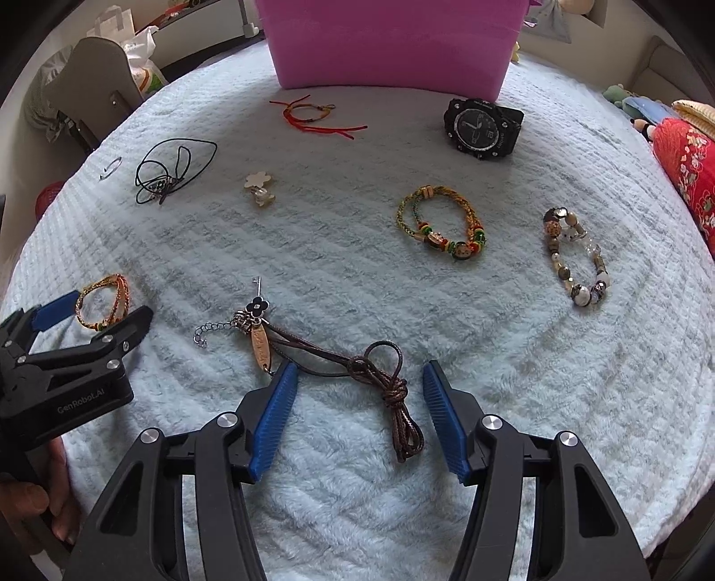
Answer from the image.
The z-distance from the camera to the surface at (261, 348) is 11.6 cm.
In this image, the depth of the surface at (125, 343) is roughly 10.7 cm.
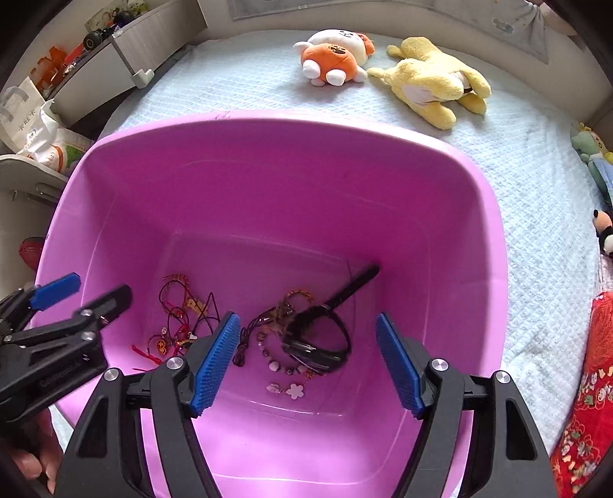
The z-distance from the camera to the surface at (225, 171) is 16.9 cm.
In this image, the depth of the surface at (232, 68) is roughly 43.2 cm.
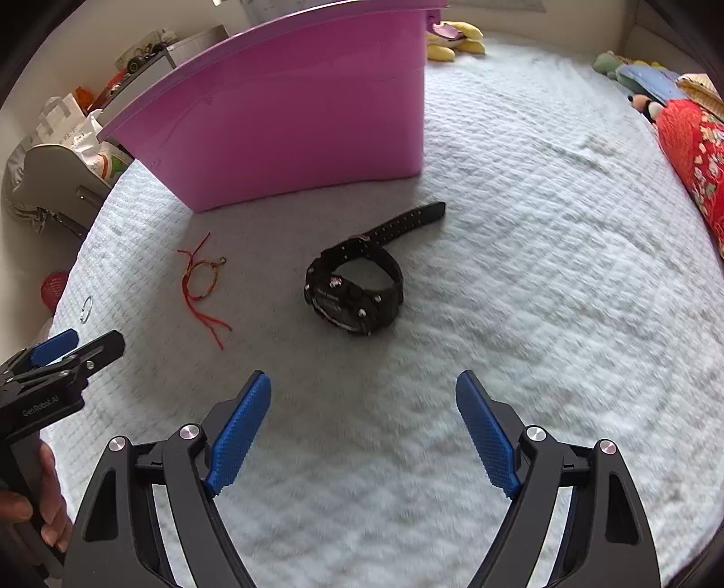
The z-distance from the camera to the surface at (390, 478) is 15.3 cm.
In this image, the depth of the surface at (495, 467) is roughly 7.2 cm.
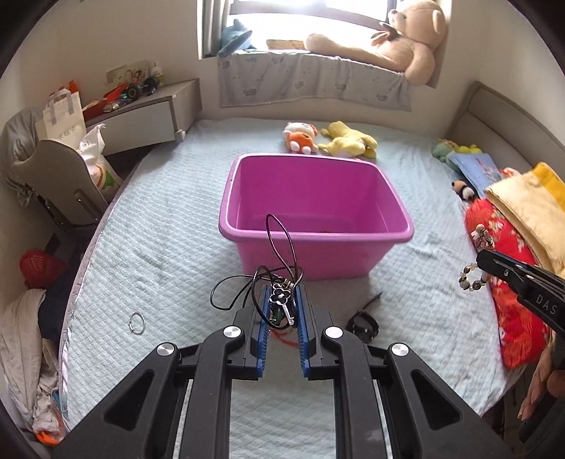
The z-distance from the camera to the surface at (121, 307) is 39.6 cm.
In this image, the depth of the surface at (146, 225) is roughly 56.0 cm.
